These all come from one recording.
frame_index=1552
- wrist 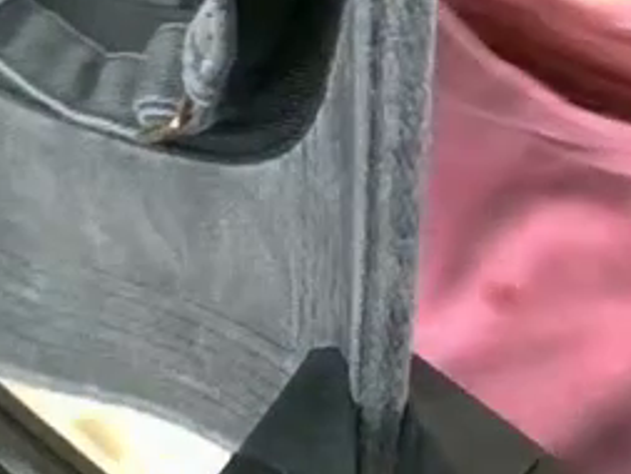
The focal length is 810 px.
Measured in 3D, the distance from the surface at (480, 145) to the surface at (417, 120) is 4.4 in.
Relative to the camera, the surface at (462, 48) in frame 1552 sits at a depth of 6.8 in.
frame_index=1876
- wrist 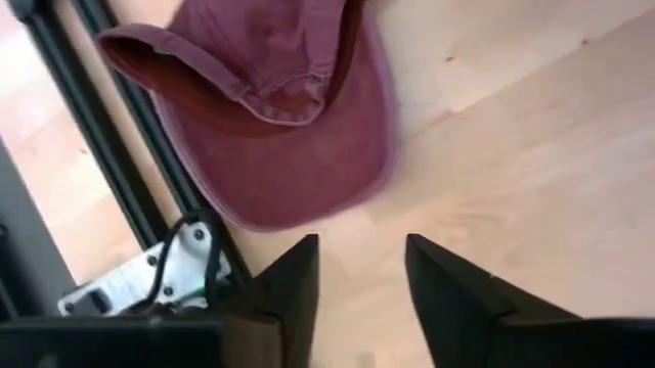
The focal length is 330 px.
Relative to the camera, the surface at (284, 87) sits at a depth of 9.7 in.
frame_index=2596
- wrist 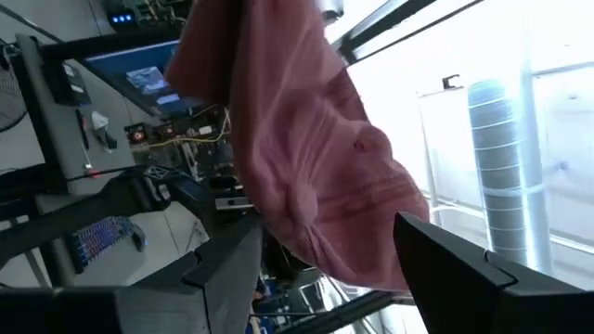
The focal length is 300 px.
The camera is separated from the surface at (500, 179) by 62.8 in.
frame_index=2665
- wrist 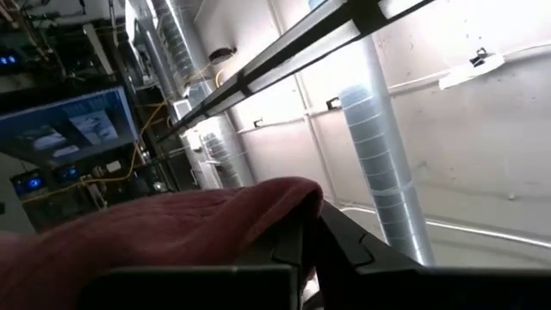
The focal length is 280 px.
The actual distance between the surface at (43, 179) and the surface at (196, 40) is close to 105.6 in.
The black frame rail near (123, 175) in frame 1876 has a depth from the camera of 11.2 in.
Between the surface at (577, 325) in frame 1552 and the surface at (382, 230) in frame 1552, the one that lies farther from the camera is the surface at (577, 325) in frame 1552.
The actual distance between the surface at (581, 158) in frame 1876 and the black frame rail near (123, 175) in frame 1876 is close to 14.0 in.
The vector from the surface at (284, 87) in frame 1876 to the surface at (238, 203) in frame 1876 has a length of 3.6 in.
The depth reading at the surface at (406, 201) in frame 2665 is 71.6 in.
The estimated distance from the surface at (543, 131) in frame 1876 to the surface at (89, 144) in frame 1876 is 14.4 in.
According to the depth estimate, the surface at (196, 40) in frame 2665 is 162.5 in from the camera.
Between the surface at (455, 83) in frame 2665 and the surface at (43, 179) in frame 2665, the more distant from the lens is the surface at (43, 179) in frame 2665.
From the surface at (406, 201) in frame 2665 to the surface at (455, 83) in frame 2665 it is 30.2 in.
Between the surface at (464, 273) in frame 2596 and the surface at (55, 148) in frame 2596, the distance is 39.8 in.
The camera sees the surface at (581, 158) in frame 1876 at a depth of 8.7 in.
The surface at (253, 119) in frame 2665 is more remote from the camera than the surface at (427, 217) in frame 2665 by 72.7 in.
